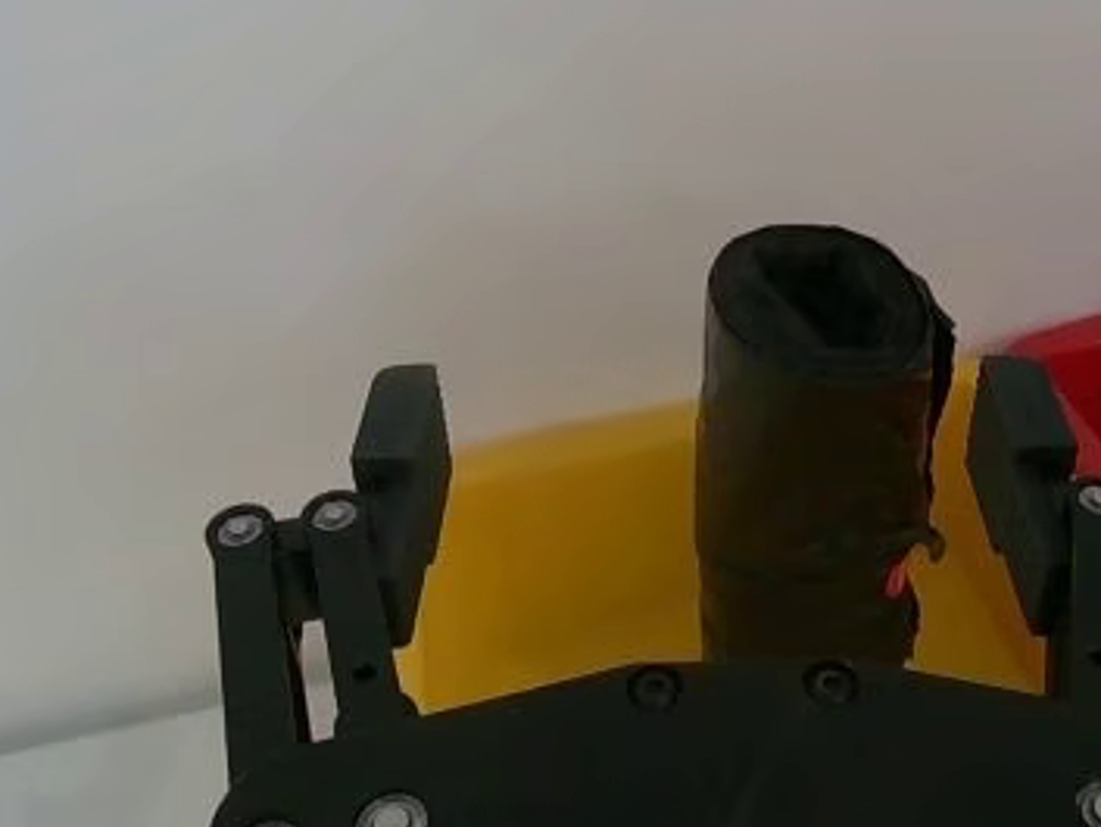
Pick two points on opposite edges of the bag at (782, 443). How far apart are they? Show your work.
Physical span ~ 4.8 cm
Edges: (695, 438), (935, 453)
Span in pixels = sqrt((935 - 695)**2 + (453 - 438)**2) = 240 px
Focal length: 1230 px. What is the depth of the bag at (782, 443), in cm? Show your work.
Depth = focal length * physical span / span in pixels = 1230 * 4.8 / 240 = 24.6 cm
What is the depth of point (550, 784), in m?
0.11
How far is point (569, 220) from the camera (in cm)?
30.4
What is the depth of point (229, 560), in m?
0.15
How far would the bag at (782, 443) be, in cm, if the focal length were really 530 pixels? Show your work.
Depth = focal length * physical span / span in pixels = 530 * 4.8 / 240 = 10.6 cm
